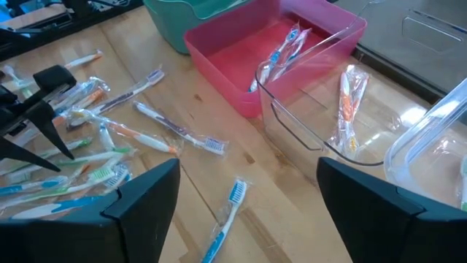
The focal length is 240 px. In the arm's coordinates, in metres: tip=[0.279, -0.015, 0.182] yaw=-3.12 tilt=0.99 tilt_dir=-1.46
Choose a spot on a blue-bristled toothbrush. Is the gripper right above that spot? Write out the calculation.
Blue-bristled toothbrush: pixel (238, 190)
Going straight down, the gripper lands at: (265, 246)
Offset right in the image ≈ -0.028 m
Offset up in the image ≈ 0.062 m
Image right, in the arm's axes = (cos(yaw), sin(yaw)) = (cos(-3.12), sin(-3.12)) = (-1.000, -0.022)
Image up, in the arm's axes = (-sin(yaw), cos(yaw)) = (0.022, -1.000)
Move = offset right × image right + offset up × image up = -0.028 × (-1.000, -0.022) + 0.062 × (0.022, -1.000) = (0.029, -0.061) m
New position = tip + move = (0.279, -0.015) + (0.029, -0.061) = (0.308, -0.076) m
Distance to move = √(0.029² + (-0.061)²) = 0.068 m
Lined up (within 0.02 m)? 0.068 ≥ 0.02, so no
